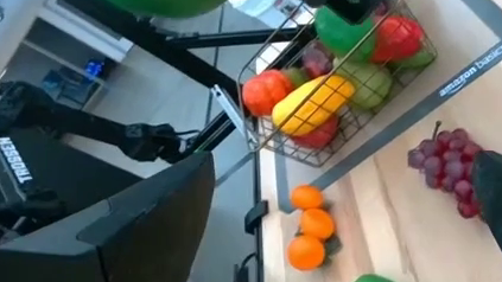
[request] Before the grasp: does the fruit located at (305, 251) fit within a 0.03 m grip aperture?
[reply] no
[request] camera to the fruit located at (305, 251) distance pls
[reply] 45.2 cm
